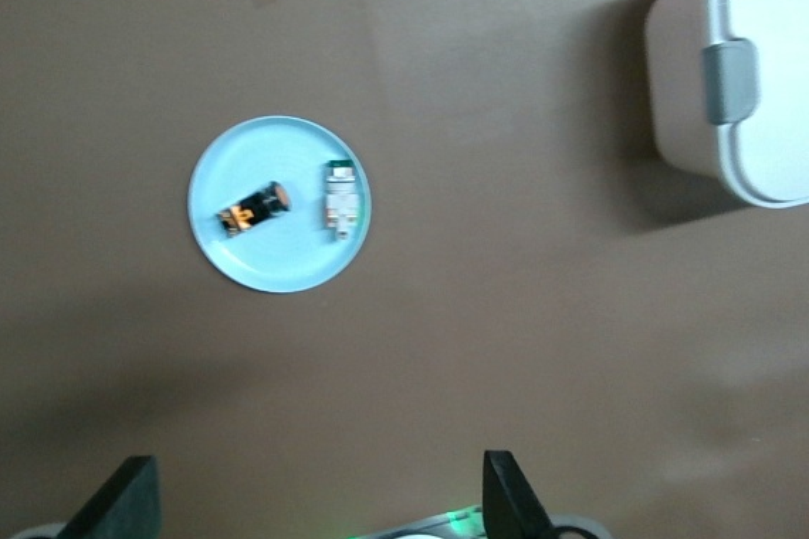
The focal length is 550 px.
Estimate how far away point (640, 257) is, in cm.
63.6
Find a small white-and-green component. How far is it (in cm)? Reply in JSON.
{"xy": [342, 197], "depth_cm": 55.9}
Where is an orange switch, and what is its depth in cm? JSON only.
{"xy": [254, 210], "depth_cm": 55.5}
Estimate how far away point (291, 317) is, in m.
0.616
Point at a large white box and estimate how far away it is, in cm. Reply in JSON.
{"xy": [752, 67], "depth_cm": 44.5}
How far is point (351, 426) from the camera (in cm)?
65.2
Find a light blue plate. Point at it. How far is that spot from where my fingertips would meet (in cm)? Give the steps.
Where the fingertips would meet: pixel (325, 464), depth ≈ 16.4 cm
Light blue plate: pixel (273, 274), depth ≈ 59.8 cm
Ahead = object depth - fingertip depth = 59.8 - 16.4 = 43.4 cm
Right of the fingertips ≈ -8.3 cm
Down from the fingertips ≈ -4.3 cm
Total distance = √(ahead² + right² + down²) = √(43.4² + (-8.3)² + (-4.3)²) = 44.4 cm
